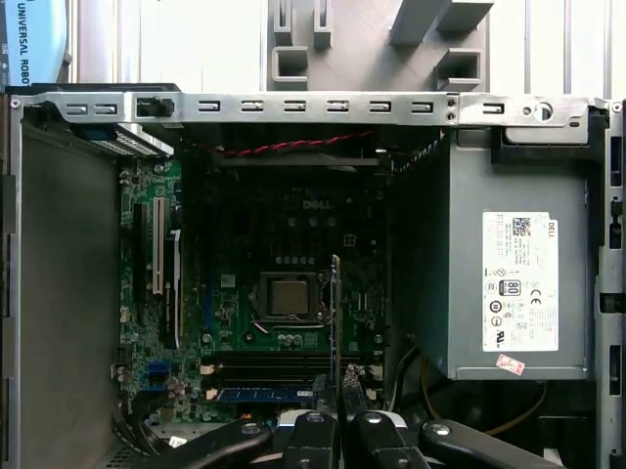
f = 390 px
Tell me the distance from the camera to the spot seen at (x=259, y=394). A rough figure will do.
Close to 34 cm.
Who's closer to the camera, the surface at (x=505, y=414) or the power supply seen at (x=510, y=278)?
It looks like the power supply seen at (x=510, y=278) is nearer.
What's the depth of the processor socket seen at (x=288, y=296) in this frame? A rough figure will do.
I'd say 35 cm.
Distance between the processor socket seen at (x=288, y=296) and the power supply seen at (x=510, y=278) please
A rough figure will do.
Best guess: 19 cm.
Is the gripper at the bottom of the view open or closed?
The gripper looks closed, with its fingers together.
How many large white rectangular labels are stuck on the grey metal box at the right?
There is one large white label on it.
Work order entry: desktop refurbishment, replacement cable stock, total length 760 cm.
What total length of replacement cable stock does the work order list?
The work order lists 760 cm of replacement cable stock.
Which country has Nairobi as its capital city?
Kenya
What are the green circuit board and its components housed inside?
An open metal computer case
